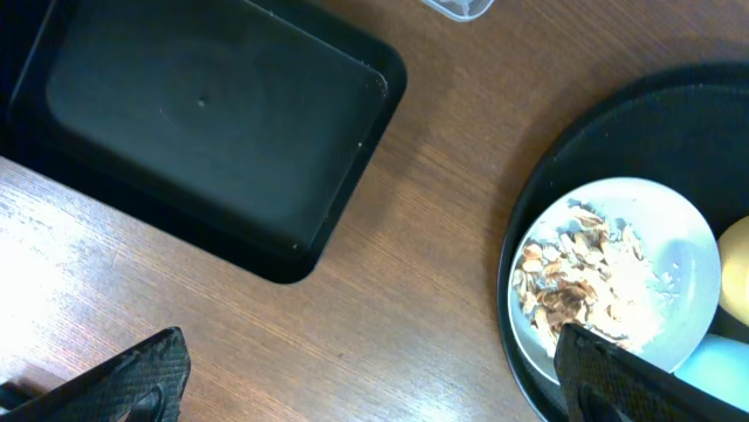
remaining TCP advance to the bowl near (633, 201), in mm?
224 millimeters along the approach axis.
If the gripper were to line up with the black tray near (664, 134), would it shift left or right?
I'd say right.
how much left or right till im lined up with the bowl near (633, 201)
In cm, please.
Looks like 22.1 centimeters right.
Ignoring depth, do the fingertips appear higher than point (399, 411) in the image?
Yes.
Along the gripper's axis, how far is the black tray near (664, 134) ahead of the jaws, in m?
About 0.252 meters, forward only.
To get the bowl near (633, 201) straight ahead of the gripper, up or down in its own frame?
The gripper should go down.
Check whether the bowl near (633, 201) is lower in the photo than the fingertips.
No.
